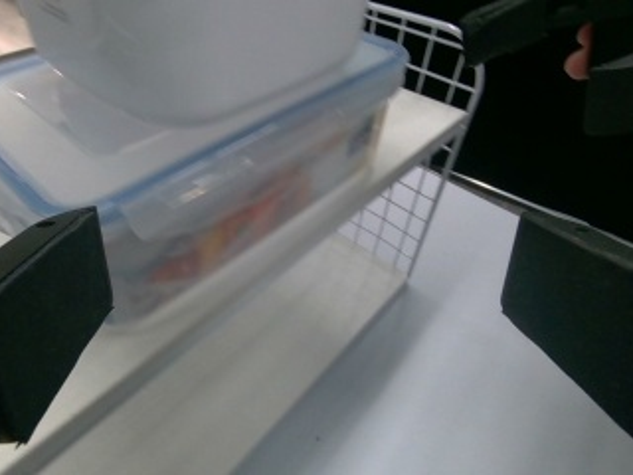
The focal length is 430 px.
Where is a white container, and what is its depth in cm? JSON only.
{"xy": [182, 60], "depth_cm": 12.8}
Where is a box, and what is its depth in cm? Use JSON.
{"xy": [194, 189], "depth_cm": 14.5}
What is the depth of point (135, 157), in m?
0.143
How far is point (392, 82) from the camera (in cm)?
20.8
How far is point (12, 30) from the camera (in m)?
2.358
